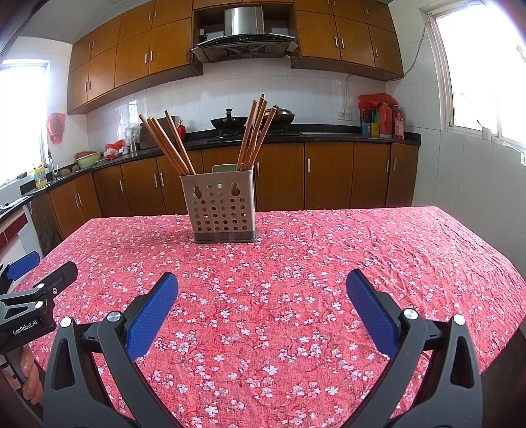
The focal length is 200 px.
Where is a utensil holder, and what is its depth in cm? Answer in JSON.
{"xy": [222, 216], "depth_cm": 37.9}
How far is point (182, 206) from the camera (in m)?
1.561
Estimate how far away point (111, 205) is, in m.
1.519
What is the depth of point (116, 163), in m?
1.375
